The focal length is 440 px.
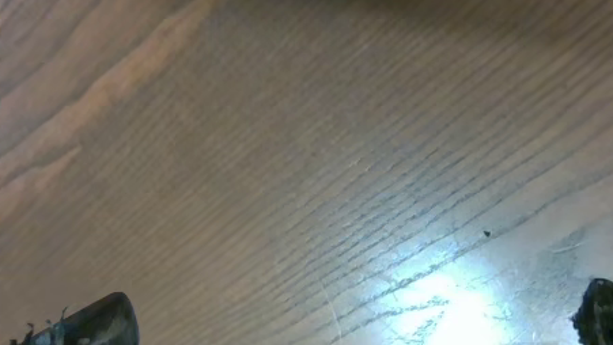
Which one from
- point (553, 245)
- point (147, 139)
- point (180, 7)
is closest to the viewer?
point (553, 245)

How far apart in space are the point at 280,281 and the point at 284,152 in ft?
0.230

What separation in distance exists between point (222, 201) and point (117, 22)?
10.5cm

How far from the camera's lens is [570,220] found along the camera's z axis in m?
0.191

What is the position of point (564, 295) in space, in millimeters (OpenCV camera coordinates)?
(123, 59, 198)

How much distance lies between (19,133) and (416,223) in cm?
22.7

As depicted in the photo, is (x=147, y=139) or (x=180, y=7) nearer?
(x=180, y=7)

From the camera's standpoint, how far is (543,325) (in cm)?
20.4

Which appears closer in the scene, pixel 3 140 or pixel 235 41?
pixel 235 41

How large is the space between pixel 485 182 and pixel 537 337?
0.271ft

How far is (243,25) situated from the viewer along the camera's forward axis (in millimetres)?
214

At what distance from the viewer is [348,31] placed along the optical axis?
0.658 ft

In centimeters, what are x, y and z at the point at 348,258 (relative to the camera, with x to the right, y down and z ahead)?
(2.2, 4.4, 22.4)

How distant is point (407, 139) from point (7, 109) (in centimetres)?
22.3

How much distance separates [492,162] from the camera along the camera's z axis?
195 millimetres

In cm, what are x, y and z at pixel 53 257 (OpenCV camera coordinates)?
(-15.0, 5.1, 27.6)

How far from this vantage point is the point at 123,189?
9.93 inches

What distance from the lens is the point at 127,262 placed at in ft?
0.860

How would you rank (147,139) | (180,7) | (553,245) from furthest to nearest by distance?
1. (147,139)
2. (180,7)
3. (553,245)

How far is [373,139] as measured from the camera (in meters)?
0.208

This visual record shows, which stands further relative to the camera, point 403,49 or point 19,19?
point 19,19

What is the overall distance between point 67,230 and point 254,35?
0.161 metres

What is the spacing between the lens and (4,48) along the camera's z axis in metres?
0.254
